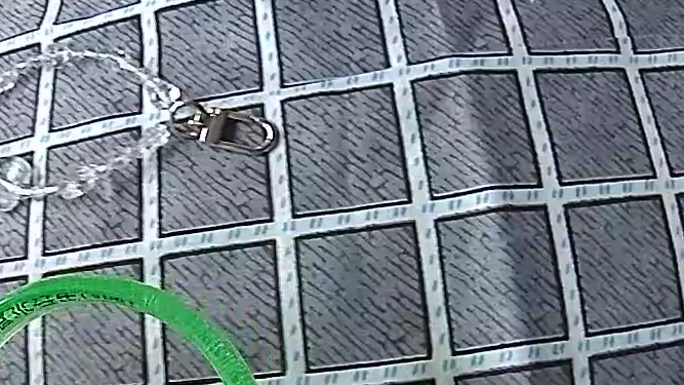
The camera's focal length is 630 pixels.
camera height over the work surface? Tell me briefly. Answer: It's 17.0 cm up.
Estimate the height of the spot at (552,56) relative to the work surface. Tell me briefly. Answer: Its height is 0.0 cm.
